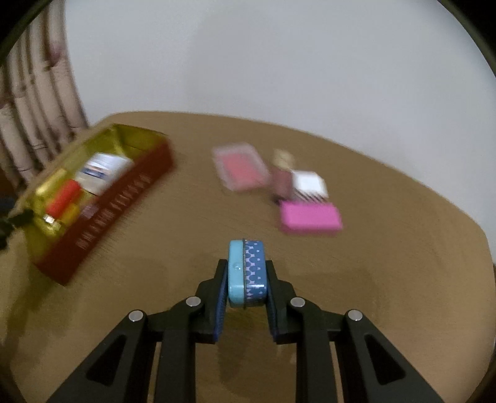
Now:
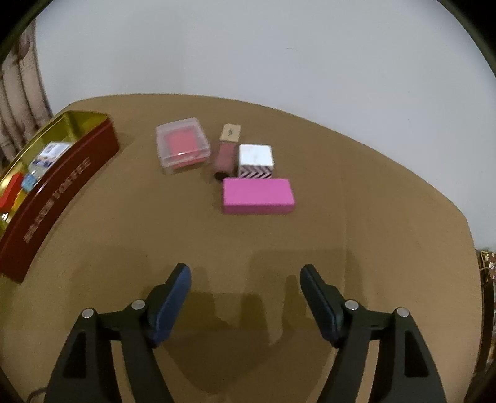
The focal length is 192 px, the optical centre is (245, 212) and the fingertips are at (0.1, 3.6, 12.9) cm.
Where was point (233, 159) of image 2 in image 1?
[287, 184]
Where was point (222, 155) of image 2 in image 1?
[278, 180]
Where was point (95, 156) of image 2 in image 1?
[153, 173]
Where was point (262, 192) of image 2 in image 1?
[314, 215]
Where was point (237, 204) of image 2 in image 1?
[294, 226]
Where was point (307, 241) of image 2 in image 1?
[350, 260]
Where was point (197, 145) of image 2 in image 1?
[257, 171]
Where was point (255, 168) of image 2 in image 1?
[307, 194]
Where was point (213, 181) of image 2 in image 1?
[271, 203]
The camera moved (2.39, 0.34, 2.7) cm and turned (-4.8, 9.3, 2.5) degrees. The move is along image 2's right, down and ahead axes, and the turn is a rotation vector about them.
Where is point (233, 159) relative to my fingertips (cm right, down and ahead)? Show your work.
In image 1: (287, 184)
Lens distortion: too large to triangulate
Estimated depth ≈ 17.9 cm
Right of the camera = (x - centre x) × depth / focal length = (233 - 245) × 17.9 / 192 = -1.1 cm
Down from the camera = (y - centre y) × depth / focal length = (159 - 212) × 17.9 / 192 = -4.9 cm
From the fingertips = (right, down, depth) - fingertips = (-1.1, -4.9, 17.9) - (0.1, 3.6, 12.9) = (-1.2, -8.5, 5.0) cm
Between the fingers? no
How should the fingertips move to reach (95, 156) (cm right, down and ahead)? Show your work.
In image 1: (153, 173)
Lens distortion: too large to triangulate
Estimated depth ≈ 17.0 cm
Right of the camera ≈ -18.0 cm
Down from the camera ≈ -6.6 cm
From the fingertips = (right, down, depth) - fingertips = (-18.0, -6.6, 17.0) - (0.1, 3.6, 12.9) = (-18.1, -10.2, 4.1) cm
Between the fingers? no
